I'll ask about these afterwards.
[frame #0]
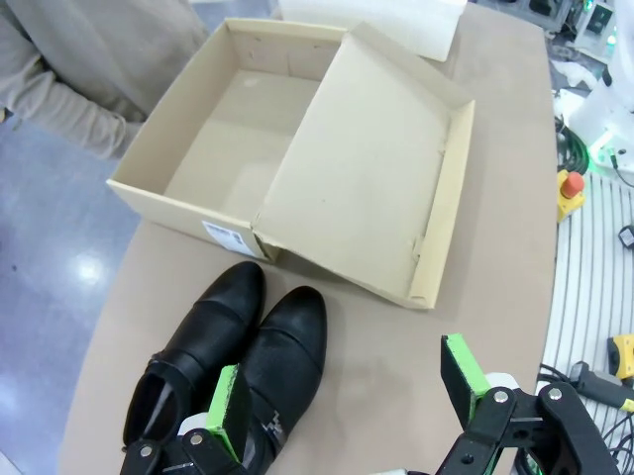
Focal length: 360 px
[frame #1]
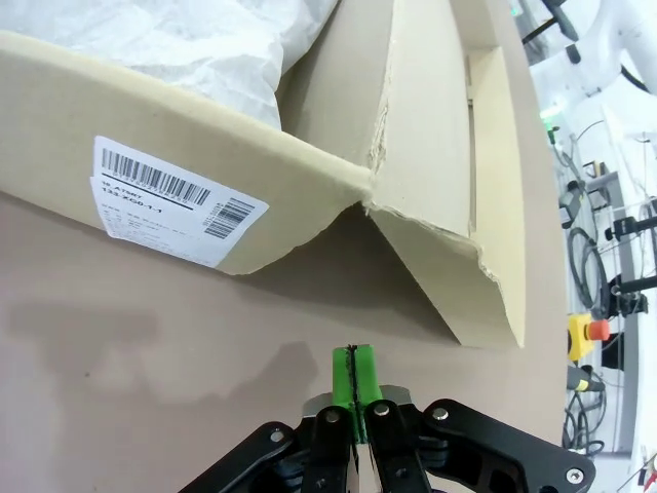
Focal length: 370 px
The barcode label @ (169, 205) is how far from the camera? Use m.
0.103
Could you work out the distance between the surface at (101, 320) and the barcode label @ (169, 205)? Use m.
0.081
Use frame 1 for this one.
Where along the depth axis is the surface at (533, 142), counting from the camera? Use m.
0.417
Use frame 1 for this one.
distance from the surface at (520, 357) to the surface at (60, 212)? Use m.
0.356
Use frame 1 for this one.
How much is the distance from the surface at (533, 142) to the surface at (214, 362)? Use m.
0.451
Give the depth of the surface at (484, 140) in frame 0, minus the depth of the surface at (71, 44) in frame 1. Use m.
0.443
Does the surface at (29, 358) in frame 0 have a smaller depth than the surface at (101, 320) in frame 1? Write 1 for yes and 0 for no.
0
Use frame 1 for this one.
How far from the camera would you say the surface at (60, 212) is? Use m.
0.127
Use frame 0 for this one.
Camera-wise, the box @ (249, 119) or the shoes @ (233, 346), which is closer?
shoes
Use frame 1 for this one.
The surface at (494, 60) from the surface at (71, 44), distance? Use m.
0.412
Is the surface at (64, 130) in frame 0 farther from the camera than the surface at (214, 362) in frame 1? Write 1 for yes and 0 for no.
1
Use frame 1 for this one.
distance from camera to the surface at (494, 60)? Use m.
0.348
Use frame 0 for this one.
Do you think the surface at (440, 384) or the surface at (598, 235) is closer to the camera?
surface at (440, 384)
